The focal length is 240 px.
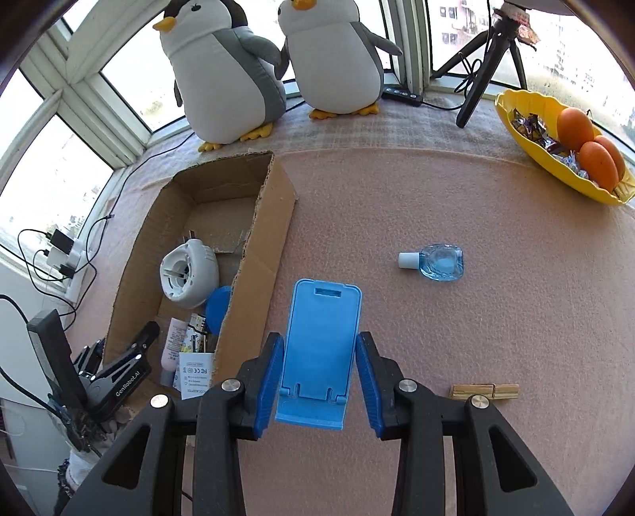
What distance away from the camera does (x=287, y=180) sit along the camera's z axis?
228 millimetres

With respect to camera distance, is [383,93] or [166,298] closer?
[166,298]

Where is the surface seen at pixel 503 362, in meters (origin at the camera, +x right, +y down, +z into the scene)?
(0.148, 0.070, 0.146)

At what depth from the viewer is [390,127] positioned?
27.3 centimetres

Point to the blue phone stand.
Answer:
(322,341)

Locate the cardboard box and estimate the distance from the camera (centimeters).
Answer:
[274,238], 20.9 centimeters

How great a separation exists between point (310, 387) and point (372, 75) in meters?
0.350

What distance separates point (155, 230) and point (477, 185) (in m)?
0.372

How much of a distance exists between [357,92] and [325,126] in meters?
0.070

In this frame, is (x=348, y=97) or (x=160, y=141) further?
(x=160, y=141)

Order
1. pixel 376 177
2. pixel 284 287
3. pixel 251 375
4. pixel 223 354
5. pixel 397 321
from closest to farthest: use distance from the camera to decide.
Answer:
pixel 251 375, pixel 223 354, pixel 397 321, pixel 284 287, pixel 376 177

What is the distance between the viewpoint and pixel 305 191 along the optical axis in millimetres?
259

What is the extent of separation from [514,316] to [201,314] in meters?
0.294

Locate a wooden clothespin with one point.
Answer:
(484, 392)

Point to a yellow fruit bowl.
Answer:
(526, 143)

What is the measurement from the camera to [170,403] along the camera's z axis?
6.3cm

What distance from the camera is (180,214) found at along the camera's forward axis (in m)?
0.279

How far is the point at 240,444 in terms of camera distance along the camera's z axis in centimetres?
17.4

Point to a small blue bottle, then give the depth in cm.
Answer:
[437,262], 17.9 cm

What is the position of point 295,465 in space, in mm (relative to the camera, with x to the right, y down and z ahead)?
(-19, 157, 158)

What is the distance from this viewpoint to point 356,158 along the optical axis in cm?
26.0

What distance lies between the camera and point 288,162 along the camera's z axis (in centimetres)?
28.6
